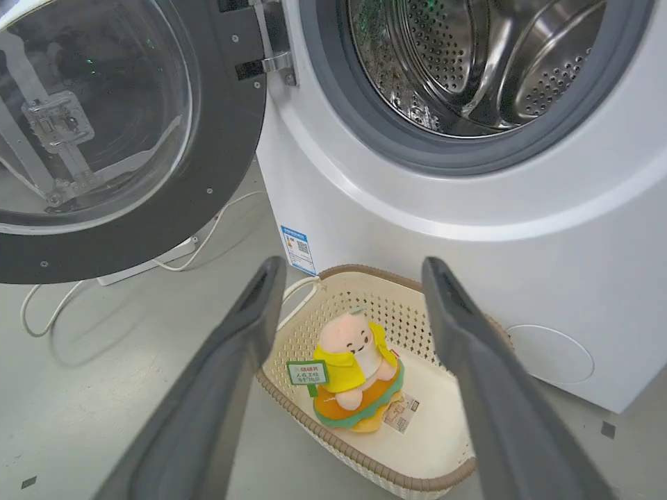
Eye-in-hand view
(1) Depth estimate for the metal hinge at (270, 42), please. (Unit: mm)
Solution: Around 426 mm
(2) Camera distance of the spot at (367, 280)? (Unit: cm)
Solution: Around 53.5 cm
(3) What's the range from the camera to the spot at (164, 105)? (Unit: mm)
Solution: Around 414 mm
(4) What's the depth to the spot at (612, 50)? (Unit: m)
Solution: Around 0.249 m
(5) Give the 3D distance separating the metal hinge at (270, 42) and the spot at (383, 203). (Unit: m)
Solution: Around 0.255 m
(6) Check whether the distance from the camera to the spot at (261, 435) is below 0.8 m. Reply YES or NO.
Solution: YES
